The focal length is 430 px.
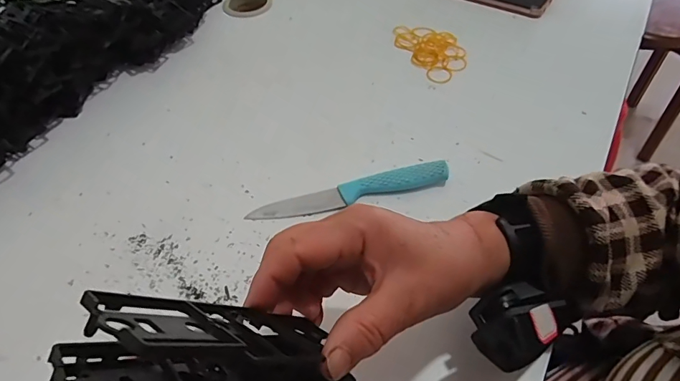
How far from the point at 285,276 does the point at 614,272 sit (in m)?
0.210

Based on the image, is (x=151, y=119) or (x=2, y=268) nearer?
(x=2, y=268)

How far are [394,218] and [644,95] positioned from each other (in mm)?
1623

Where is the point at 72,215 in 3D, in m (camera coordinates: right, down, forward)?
(-0.241, 0.022, 0.397)

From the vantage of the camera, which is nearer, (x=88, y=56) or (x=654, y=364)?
(x=654, y=364)

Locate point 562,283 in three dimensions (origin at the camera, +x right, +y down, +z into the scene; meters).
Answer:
(0.133, 0.056, 0.256)

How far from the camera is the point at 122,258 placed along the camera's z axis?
1.199 feet

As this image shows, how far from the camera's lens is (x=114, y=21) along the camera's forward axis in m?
0.486

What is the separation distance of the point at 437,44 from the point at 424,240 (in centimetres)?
37.9

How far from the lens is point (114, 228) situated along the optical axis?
15.21 inches

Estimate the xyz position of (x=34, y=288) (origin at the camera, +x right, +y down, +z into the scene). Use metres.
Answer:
(-0.245, 0.079, 0.353)

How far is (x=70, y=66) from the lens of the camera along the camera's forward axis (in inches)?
18.14

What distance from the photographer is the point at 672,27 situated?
113.9 cm

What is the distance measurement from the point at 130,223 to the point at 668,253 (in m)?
0.417

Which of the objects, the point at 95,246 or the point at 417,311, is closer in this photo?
the point at 417,311

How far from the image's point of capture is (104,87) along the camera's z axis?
1.698 feet

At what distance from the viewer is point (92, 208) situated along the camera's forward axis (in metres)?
0.401

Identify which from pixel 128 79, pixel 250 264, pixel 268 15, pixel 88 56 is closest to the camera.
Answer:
pixel 250 264

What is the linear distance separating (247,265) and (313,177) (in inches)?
4.28

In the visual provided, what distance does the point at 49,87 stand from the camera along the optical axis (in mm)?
448

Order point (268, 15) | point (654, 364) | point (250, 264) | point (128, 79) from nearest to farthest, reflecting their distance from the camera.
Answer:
point (654, 364), point (250, 264), point (128, 79), point (268, 15)

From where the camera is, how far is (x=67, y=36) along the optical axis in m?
0.468

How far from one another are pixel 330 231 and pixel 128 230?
0.252 meters
